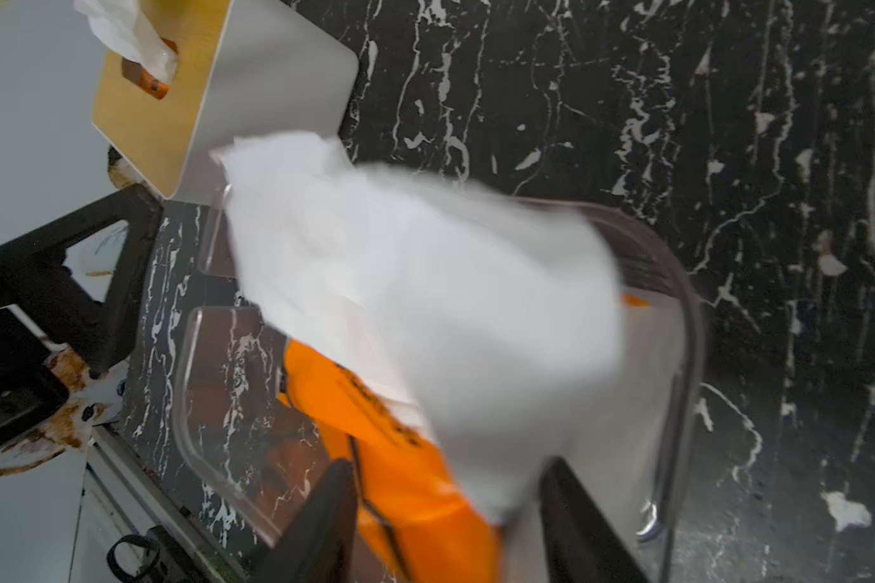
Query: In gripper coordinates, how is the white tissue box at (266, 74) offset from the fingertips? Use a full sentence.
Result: The three-part move needed to put the fingertips on the white tissue box at (266, 74) is 11.4 centimeters left, 5.3 centimeters up and 20.9 centimeters forward.
